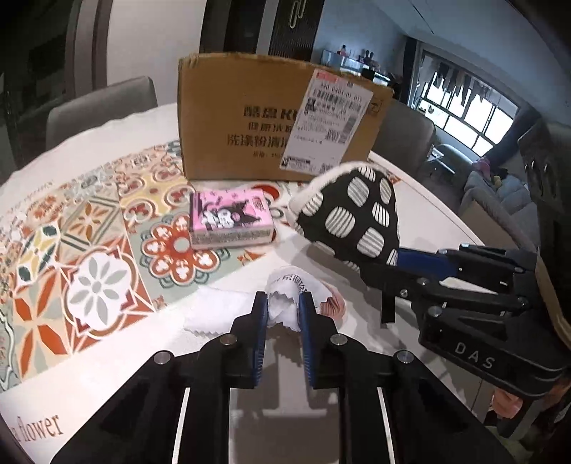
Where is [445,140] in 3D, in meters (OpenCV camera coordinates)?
(3.881, -2.453, 3.737)

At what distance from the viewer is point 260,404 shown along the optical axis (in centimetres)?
11.1

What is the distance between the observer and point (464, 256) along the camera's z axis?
0.12 metres

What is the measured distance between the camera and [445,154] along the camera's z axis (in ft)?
8.77

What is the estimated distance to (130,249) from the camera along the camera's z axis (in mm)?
166

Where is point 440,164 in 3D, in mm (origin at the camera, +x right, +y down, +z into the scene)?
(2648, -1328, 2824)

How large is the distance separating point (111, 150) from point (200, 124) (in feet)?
0.82

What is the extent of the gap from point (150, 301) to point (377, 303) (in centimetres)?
18.8

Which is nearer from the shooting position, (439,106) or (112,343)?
(112,343)

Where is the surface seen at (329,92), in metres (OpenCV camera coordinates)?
(0.048, -0.154, 0.184)

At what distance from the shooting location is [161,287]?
15.1 centimetres

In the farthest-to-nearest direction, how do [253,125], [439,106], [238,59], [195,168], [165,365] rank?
1. [439,106]
2. [195,168]
3. [253,125]
4. [238,59]
5. [165,365]

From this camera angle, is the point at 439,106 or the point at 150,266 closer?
the point at 150,266

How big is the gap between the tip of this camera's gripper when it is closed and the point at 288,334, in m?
0.04

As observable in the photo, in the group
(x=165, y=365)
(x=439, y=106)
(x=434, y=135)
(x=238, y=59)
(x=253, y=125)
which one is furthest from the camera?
(x=439, y=106)

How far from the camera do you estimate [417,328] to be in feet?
0.54

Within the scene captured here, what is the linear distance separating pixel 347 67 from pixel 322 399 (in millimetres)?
3680

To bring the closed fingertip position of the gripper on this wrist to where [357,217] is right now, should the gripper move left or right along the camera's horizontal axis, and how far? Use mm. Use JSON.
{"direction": "right", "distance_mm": 46}

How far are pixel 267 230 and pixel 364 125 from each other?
0.563 ft

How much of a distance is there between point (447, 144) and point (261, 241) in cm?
578.5

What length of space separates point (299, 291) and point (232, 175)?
179 millimetres

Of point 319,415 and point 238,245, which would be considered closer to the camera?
point 319,415

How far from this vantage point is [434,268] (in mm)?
123

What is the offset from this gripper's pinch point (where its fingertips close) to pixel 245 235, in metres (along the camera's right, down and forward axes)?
(-0.031, -0.041, 0.050)

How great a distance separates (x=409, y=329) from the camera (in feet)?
0.53

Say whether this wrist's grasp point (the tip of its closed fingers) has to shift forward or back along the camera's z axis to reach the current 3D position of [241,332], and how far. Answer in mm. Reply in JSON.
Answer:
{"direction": "back", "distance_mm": 45}

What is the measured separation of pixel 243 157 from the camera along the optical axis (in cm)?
23.2
